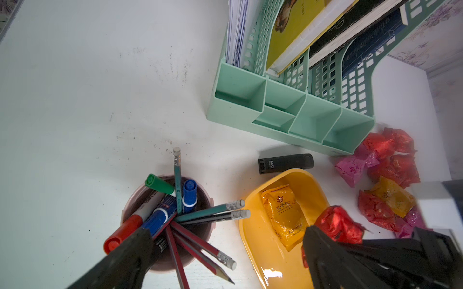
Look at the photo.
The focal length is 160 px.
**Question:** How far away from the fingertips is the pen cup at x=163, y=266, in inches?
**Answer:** Roughly 4.8 in.

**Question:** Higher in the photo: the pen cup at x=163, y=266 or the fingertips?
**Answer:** The fingertips.

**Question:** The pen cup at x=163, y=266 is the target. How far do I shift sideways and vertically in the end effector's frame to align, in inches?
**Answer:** 2.7 in to the left, then 3.7 in down.

